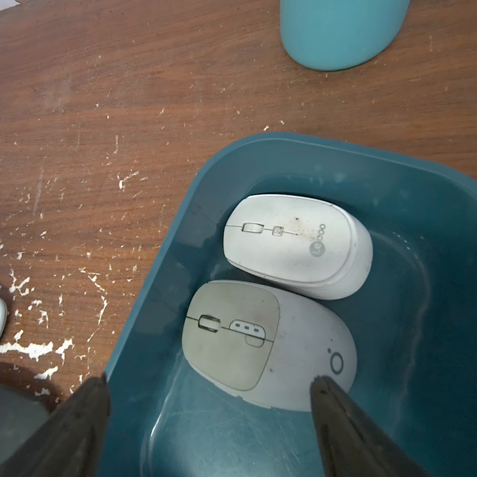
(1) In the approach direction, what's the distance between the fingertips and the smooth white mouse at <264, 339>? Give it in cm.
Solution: Roughly 5.1 centimeters.
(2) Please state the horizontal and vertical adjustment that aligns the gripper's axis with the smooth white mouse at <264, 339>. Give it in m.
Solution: Right by 0.032 meters, down by 0.027 meters.
